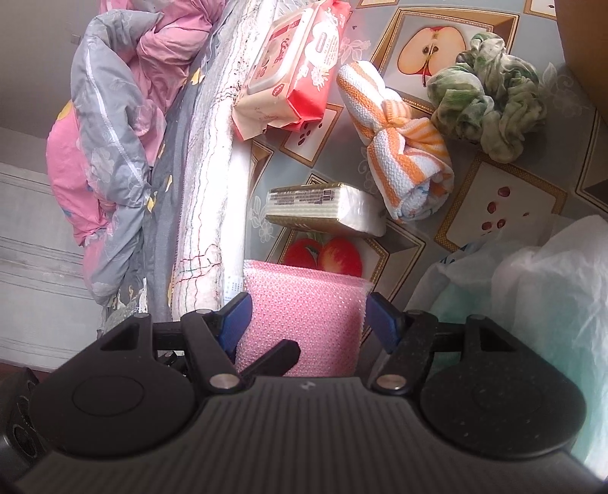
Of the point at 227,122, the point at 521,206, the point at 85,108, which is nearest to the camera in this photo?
the point at 521,206

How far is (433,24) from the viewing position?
7.57 inches

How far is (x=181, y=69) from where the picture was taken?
750 millimetres

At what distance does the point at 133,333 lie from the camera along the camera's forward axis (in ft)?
0.244

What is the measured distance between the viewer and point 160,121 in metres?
0.795

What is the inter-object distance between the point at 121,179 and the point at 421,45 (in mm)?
769

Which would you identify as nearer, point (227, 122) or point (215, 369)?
point (215, 369)

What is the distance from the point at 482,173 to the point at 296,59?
0.202 meters

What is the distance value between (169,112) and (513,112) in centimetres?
99.0

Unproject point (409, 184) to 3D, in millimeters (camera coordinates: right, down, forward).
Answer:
(53, -25, 140)

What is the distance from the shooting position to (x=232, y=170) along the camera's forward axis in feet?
1.120

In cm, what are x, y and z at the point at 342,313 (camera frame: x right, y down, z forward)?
(1.9, 4.3, 14.7)

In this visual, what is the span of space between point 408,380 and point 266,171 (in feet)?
0.981

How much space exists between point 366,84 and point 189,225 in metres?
0.240

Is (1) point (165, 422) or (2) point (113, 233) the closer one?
(1) point (165, 422)

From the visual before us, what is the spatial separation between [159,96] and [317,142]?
85.0 cm

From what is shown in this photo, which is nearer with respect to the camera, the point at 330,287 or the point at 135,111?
the point at 330,287

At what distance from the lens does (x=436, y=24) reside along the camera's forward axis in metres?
0.190

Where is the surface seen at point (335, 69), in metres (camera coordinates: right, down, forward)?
(0.030, -0.181, 0.277)

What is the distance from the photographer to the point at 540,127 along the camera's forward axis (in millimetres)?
115

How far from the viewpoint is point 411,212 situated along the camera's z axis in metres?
0.154

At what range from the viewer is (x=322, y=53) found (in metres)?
0.249

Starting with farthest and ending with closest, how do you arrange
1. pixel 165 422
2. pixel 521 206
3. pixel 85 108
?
pixel 85 108 > pixel 521 206 > pixel 165 422
